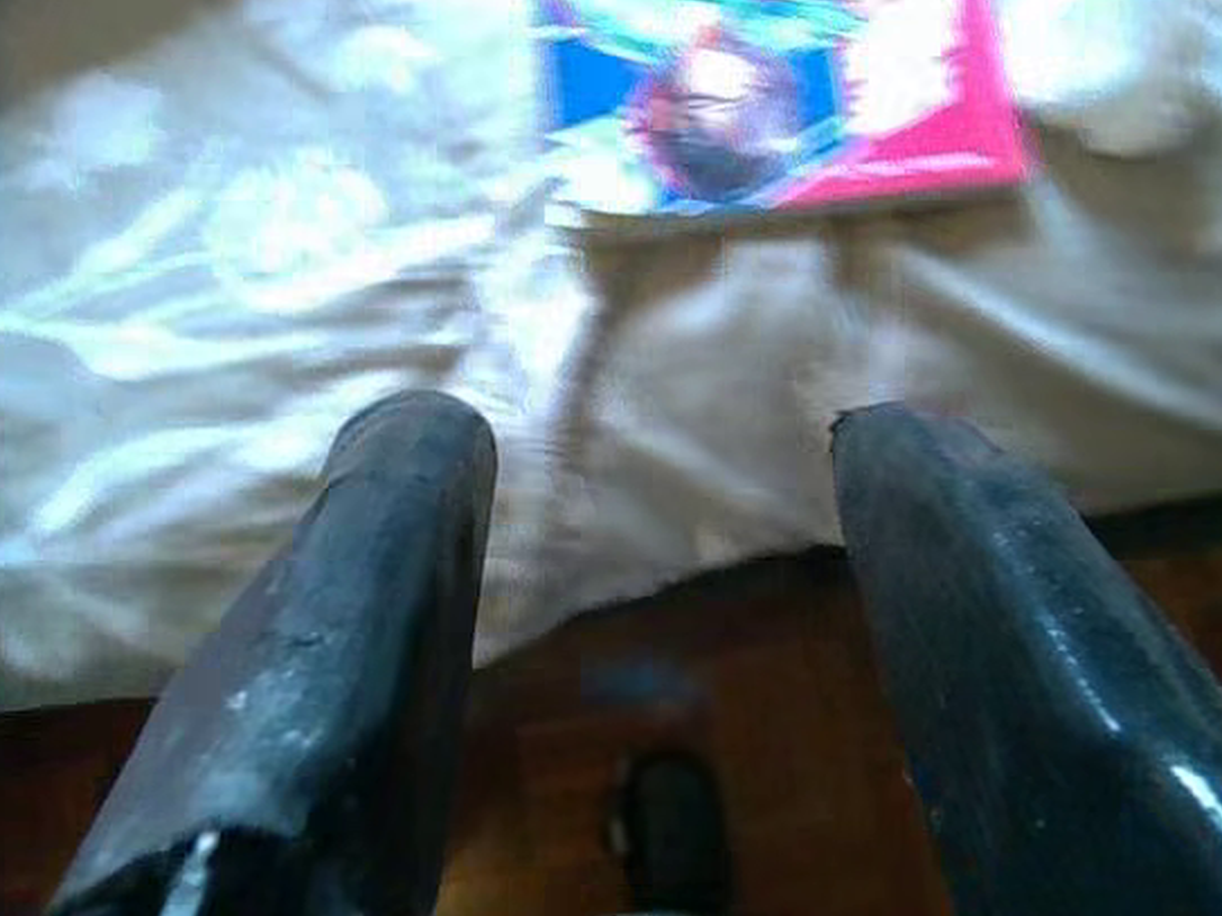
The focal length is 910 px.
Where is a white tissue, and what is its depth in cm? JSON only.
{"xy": [1106, 32], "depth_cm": 27.7}
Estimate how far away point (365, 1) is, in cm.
34.9
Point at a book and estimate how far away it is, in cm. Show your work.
Location: (770, 32)
Edge pixels: (539, 39), (988, 6)
Apparent size = √((988 − 539)² + (39 − 6)²) = 450 px
Real size ≈ 15.0 cm
Distance from the camera = focal length × real size ÷ apparent size = 910 × 15.0 ÷ 450 = 30.3 cm
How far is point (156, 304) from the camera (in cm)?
33.7
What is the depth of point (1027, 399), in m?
0.304
